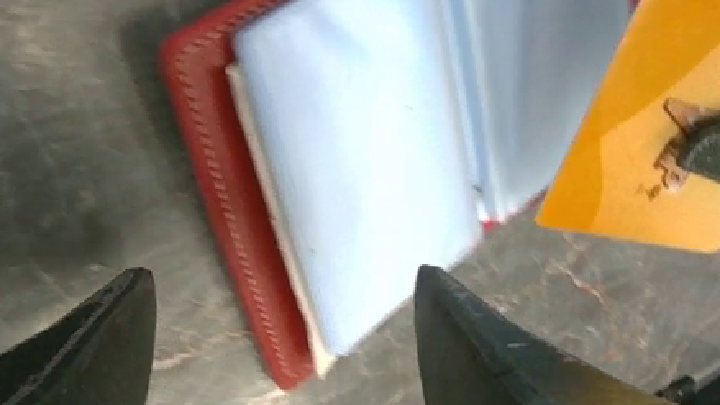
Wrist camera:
Operator: Is the red card holder at (210, 113) less than 0.06 meters from where the fingers end? Reply YES or NO.
Robot: YES
